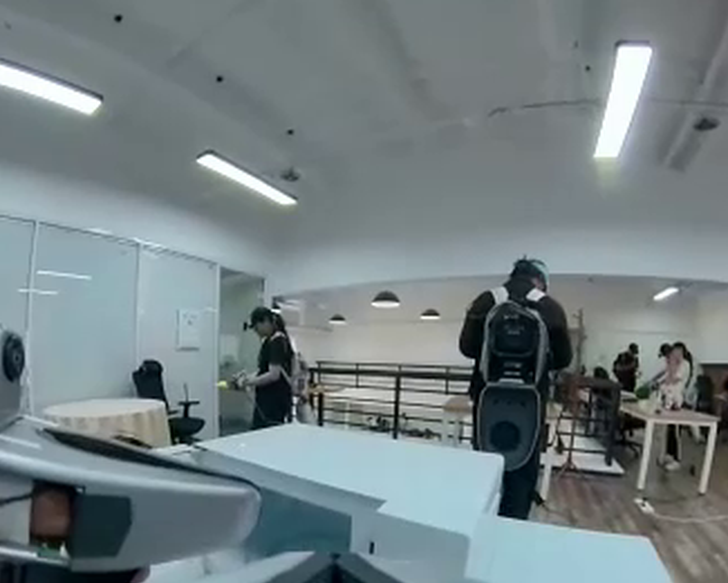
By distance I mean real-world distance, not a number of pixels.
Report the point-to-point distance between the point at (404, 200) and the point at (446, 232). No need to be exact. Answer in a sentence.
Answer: Going straight from the point at (404, 200) to the point at (446, 232) covers 0.7 meters.
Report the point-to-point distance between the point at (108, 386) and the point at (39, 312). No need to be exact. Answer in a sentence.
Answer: Going straight from the point at (108, 386) to the point at (39, 312) covers 0.9 meters.
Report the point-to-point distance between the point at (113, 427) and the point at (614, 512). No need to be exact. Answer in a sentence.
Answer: Going straight from the point at (113, 427) to the point at (614, 512) covers 3.8 meters.
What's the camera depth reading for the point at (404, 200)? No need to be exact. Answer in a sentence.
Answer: Relative to the camera, the point at (404, 200) sits at a depth of 4.3 meters.
